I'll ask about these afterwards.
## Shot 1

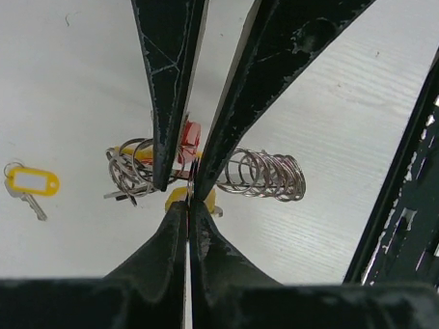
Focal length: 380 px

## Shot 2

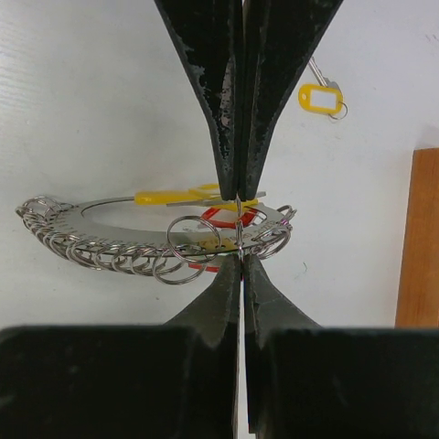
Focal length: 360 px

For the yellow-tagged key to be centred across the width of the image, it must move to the left.
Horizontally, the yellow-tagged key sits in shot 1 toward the left.
